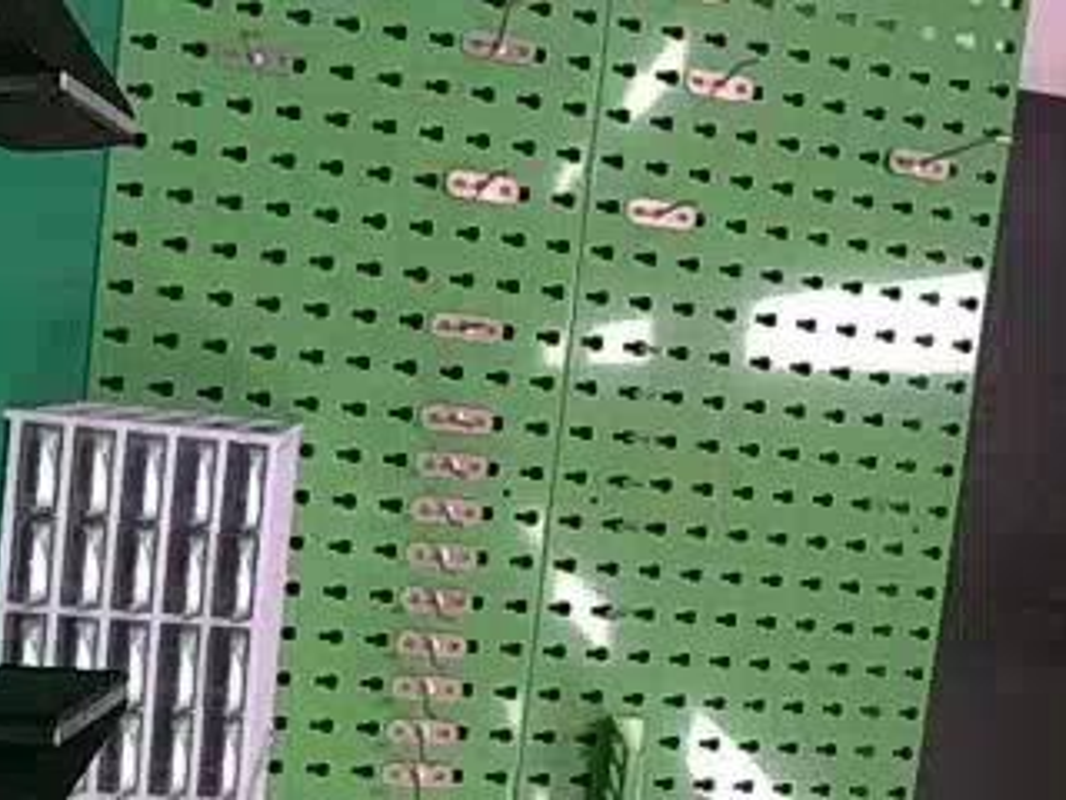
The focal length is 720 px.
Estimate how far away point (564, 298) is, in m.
0.784
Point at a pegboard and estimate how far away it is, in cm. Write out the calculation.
Location: (707, 371)
Opposite edges: (134, 400), (967, 400)
Size in the image = 967 − 134 = 833 px
Physical size ≈ 93.9 cm
Distance from the camera = focal length × physical size ÷ size in the image = 720 × 93.9 ÷ 833 = 81.2 cm
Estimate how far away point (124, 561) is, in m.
0.607
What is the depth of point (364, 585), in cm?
77.7
